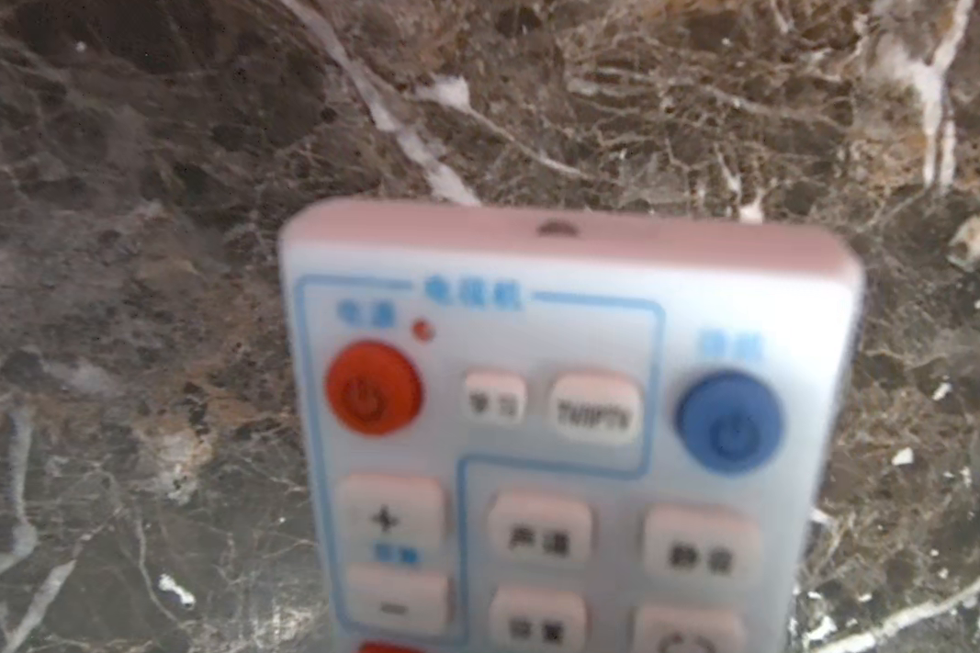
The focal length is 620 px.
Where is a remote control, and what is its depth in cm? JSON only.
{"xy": [571, 381], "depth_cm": 5.1}
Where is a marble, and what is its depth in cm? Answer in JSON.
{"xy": [57, 33], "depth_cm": 12.7}
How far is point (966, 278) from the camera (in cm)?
16.9
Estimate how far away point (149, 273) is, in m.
0.136
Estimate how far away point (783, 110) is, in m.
0.154
